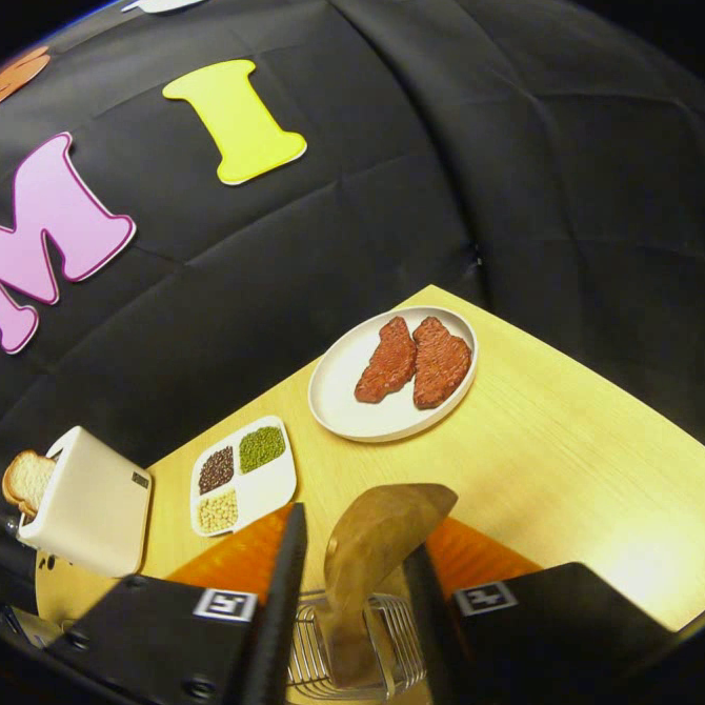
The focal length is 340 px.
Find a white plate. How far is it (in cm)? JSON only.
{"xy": [363, 421], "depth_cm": 35.5}
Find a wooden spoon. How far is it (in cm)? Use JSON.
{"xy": [386, 545], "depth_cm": 9.3}
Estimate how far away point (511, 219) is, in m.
0.576
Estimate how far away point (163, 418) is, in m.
0.573
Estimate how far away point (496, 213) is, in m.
0.590
